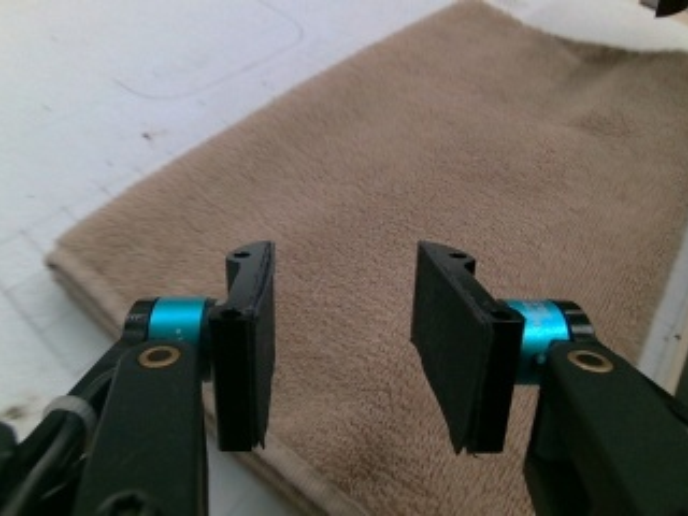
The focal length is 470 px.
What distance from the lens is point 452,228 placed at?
23.9 centimetres

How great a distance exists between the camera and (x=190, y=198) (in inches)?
8.14

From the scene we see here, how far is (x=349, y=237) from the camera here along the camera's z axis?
221mm

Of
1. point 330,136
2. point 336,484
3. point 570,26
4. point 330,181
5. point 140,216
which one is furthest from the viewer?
point 570,26

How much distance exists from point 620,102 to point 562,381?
32.1 cm

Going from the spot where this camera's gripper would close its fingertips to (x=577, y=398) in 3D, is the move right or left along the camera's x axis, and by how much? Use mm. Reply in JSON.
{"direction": "right", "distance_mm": 33}

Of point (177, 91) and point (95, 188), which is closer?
point (95, 188)

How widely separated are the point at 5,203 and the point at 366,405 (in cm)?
17.7

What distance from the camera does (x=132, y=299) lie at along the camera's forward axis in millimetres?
167

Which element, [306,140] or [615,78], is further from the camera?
[615,78]

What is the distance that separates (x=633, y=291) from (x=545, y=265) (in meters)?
0.040

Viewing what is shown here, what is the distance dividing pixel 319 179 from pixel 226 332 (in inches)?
6.83

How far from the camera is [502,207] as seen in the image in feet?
0.844

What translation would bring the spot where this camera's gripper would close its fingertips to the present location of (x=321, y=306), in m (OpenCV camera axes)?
(-0.009, 0.013, 0.080)

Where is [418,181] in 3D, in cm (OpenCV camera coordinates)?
(3.9, -4.1, 25.8)

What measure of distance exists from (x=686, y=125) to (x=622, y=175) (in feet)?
0.270

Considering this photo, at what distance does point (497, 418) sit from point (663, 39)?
500mm

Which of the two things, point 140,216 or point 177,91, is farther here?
point 177,91

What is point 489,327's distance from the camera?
78 millimetres

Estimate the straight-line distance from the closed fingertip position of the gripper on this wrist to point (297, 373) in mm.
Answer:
70

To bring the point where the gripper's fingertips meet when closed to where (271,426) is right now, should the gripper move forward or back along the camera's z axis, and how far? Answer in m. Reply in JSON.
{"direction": "forward", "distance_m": 0.043}

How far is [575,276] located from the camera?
232mm

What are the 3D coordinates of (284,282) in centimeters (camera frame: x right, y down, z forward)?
(-2.5, 1.0, 19.7)

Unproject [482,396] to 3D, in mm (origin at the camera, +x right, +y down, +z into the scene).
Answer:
(23, 23, 80)

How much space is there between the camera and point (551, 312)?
0.086 metres

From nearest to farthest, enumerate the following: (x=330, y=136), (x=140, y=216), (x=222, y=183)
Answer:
1. (x=140, y=216)
2. (x=222, y=183)
3. (x=330, y=136)

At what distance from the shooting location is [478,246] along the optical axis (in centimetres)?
23.4
